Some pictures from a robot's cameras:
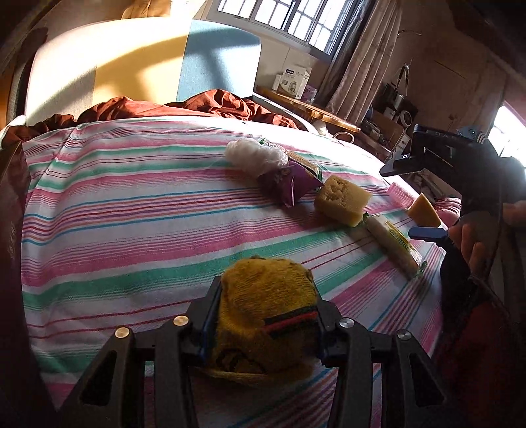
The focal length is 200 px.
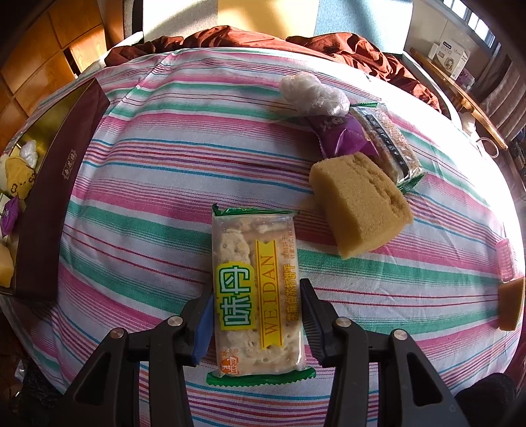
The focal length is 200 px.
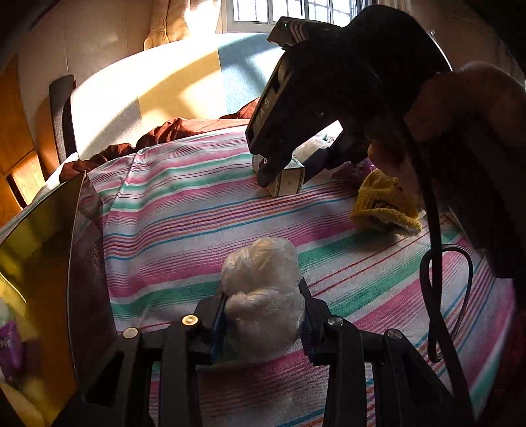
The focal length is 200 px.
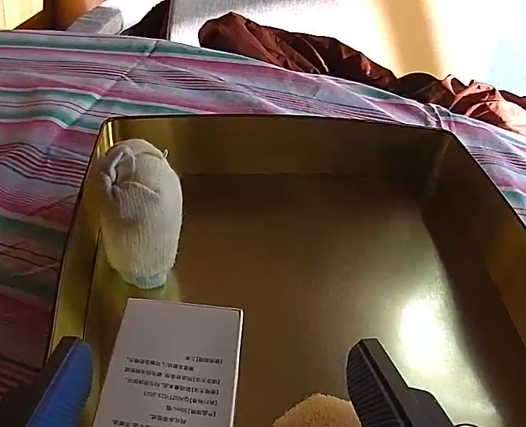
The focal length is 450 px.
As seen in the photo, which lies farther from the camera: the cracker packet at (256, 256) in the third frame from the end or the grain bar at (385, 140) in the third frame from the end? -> grain bar
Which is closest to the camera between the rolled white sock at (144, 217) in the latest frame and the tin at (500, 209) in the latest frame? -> rolled white sock
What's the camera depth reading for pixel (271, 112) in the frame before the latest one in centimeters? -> 9.4
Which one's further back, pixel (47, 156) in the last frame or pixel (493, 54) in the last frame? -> pixel (493, 54) in the last frame
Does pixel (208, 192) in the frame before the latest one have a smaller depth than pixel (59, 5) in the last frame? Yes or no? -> yes
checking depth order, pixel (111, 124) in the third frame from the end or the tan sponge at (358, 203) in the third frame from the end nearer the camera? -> tan sponge at (358, 203) in the third frame from the end
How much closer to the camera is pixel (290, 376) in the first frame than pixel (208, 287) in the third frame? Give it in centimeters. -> 5.3
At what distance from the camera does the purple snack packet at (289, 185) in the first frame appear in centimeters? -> 20.8
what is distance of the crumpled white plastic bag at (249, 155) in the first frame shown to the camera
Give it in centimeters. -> 21.4
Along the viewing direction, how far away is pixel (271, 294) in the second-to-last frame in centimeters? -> 8.6
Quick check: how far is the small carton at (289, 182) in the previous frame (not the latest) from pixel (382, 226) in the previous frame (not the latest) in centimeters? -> 9.6
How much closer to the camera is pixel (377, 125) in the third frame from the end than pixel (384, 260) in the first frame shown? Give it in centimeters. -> 4.4
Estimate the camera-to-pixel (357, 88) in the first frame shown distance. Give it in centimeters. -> 120.1
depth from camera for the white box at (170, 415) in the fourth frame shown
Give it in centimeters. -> 14.7
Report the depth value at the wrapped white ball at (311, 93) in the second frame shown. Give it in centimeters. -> 15.0
